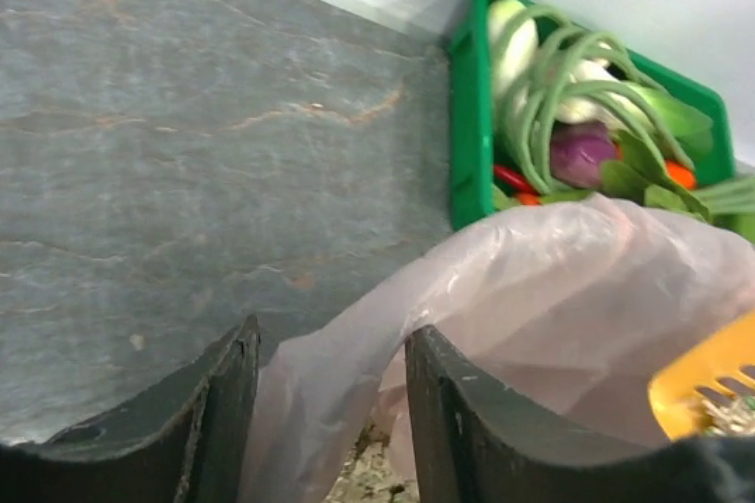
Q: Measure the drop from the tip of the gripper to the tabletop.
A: 9.8 inches
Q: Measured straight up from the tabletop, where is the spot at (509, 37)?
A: 2.9 inches
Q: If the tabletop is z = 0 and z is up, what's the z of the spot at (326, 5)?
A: 0.0 inches
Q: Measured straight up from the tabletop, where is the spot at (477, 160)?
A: 2.1 inches
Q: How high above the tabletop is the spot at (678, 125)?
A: 3.0 inches
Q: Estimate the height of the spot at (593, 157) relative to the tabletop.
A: 2.9 inches
